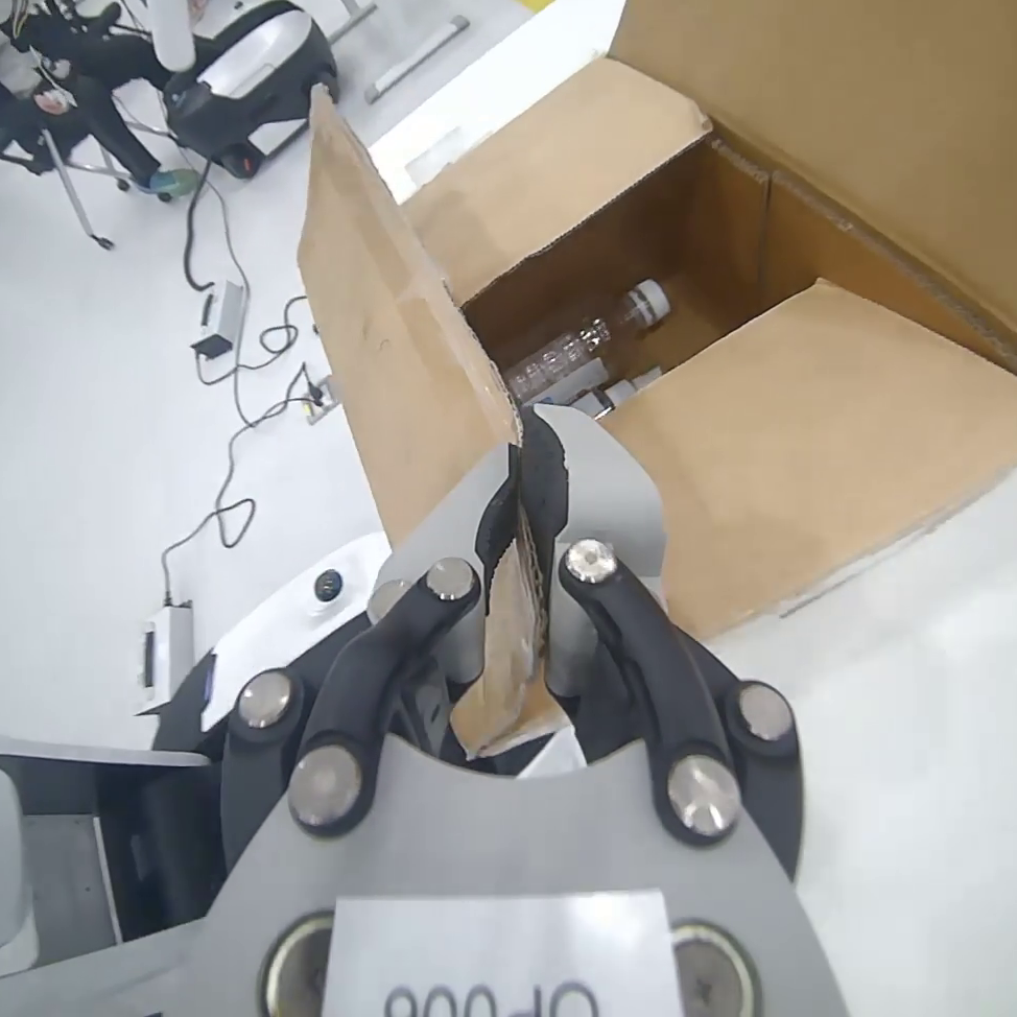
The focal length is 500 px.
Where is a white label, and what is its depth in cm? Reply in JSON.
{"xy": [503, 949], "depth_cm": 4.6}
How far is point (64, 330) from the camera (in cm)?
211.9
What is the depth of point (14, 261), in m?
2.68
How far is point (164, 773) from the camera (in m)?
0.61
